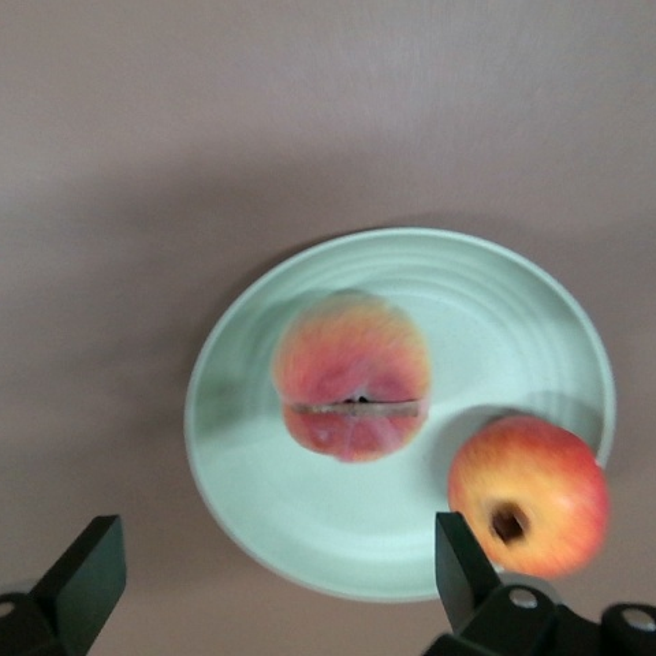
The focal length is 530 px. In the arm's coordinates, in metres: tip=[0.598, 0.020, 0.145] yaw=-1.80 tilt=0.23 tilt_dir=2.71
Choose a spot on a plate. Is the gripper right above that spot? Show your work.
Plate: at (343, 529)
Going straight down, the gripper lands at: (298, 396)
Gap right in the picture ≈ 0.023 m
Gap up in the picture ≈ -0.114 m
Picture right, in the arm's axes = (cos(yaw), sin(yaw)) = (cos(-1.80), sin(-1.80)) = (-0.227, -0.974)
Picture up, in the arm's axes = (-sin(yaw), cos(yaw)) = (0.974, -0.227)
Move = gap right × picture right + gap up × picture up = 0.023 × (-0.227, -0.974) + (-0.114) × (0.974, -0.227) = (-0.116, 0.003) m
New position = tip + move = (0.598, 0.020) + (-0.116, 0.003) = (0.482, 0.023) m
Distance to move = √((-0.116)² + 0.003²) = 0.116 m
Lined up (within 0.02 m)? 0.116 ≥ 0.02, so no
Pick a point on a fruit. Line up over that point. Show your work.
Fruit: at (525, 479)
Going straight down, the gripper lands at: (298, 396)
Gap right in the picture ≈ 0.106 m
Gap up in the picture ≈ -0.038 m
Picture right, in the arm's axes = (cos(yaw), sin(yaw)) = (cos(-1.80), sin(-1.80)) = (-0.227, -0.974)
Picture up, in the arm's axes = (-sin(yaw), cos(yaw)) = (0.974, -0.227)
Move = gap right × picture right + gap up × picture up = 0.106 × (-0.227, -0.974) + (-0.038) × (0.974, -0.227) = (-0.061, -0.095) m
New position = tip + move = (0.598, 0.020) + (-0.061, -0.095) = (0.537, -0.075) m
Distance to move = √((-0.061)² + (-0.095)²) = 0.113 m
Lined up before moving (within 0.02 m)? 0.113 ≥ 0.02, so no
